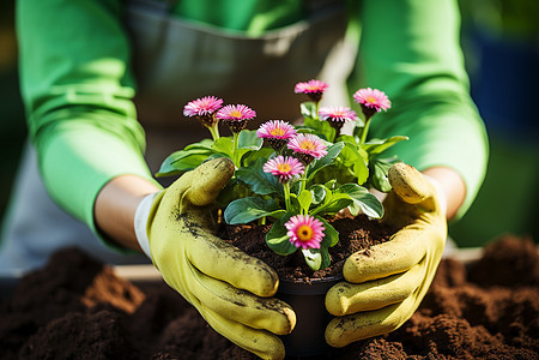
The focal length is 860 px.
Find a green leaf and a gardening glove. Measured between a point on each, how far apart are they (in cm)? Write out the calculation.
Green leaf: at (248, 209), depth ≈ 79.2 cm
Gardening glove: at (391, 264), depth ≈ 79.1 cm
Gap in the image plane ≈ 14.1 cm
Depth gap = 79.2 - 79.1 = 0.1 cm
Straight-line distance = √(gap in the image plane² + depth gap²) = √(14.1² + 0.1²) = 14.1 cm
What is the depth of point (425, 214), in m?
0.87
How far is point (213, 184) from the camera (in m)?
0.79
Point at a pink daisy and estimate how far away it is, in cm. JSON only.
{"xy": [304, 231], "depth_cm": 75.7}
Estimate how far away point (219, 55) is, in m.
1.20
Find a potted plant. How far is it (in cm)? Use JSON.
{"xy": [295, 184], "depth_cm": 81.7}
